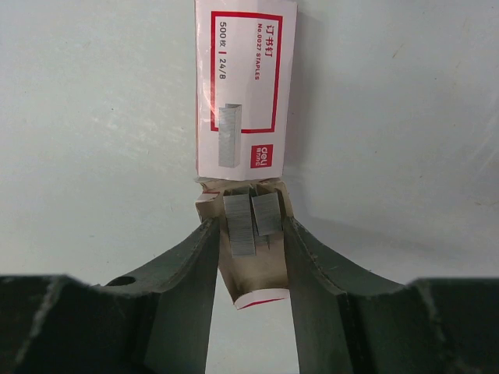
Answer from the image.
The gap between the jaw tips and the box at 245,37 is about 82 mm.
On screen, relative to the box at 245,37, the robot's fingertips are lower.
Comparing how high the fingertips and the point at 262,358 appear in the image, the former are higher.
